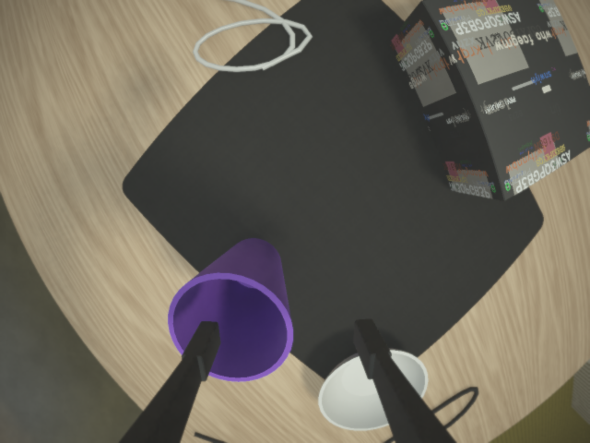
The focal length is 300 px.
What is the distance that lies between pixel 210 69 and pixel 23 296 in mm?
583

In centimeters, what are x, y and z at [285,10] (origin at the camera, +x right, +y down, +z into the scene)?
(-0.8, -17.8, 21.0)

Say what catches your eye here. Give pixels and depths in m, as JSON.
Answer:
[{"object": "bowl", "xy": [359, 395], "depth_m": 0.271}, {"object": "box", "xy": [496, 89], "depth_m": 0.150}, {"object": "cup", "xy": [238, 311], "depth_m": 0.210}]

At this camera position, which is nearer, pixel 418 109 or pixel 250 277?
pixel 250 277

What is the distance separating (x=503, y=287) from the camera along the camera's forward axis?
0.26 meters

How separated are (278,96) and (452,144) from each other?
5.52 inches

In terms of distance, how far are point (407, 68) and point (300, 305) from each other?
0.22 m

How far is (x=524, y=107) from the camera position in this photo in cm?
15.1

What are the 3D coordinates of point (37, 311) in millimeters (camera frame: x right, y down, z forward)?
(-524, 183, 432)

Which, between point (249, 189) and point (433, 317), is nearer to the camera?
point (249, 189)

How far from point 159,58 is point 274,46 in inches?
3.96

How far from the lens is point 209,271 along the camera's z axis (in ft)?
0.46

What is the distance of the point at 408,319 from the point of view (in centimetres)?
26.0

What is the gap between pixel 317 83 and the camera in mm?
222

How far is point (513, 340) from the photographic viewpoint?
270 millimetres

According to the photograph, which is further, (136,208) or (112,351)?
(112,351)

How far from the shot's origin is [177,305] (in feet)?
0.46

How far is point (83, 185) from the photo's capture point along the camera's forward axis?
23.6cm
